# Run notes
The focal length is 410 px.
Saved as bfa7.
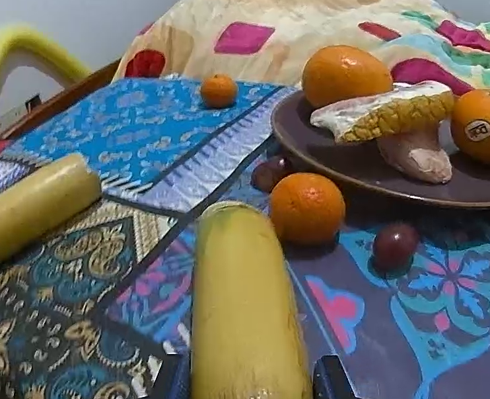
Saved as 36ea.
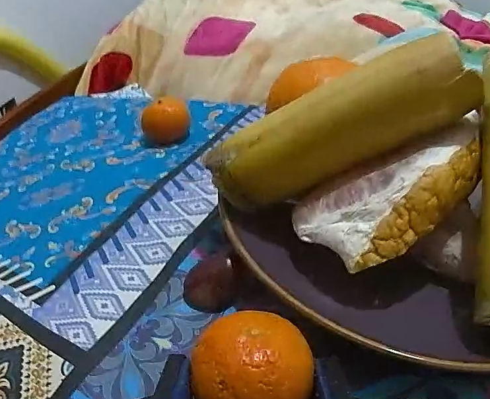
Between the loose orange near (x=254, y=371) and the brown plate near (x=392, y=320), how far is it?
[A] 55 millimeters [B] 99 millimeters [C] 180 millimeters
[A] 55 millimeters
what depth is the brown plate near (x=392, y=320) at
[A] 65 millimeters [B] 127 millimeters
[B] 127 millimeters
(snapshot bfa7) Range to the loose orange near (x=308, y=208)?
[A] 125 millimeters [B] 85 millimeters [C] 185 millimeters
[C] 185 millimeters
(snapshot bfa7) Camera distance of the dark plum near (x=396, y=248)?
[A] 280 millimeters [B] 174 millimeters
[B] 174 millimeters
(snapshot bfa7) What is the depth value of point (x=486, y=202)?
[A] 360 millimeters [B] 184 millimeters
[B] 184 millimeters
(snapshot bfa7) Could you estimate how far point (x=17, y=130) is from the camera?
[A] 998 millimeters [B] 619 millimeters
[B] 619 millimeters
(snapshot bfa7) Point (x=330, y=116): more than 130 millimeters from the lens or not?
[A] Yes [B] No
[A] Yes
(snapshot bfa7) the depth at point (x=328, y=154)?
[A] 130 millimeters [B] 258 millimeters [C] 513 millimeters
[B] 258 millimeters
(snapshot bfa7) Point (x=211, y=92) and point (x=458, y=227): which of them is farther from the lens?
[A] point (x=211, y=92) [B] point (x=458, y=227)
[A] point (x=211, y=92)
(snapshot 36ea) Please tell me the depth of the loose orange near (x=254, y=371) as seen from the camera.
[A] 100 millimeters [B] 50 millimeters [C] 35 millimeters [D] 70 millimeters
[A] 100 millimeters
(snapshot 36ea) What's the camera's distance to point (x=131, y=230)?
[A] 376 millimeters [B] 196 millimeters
[B] 196 millimeters
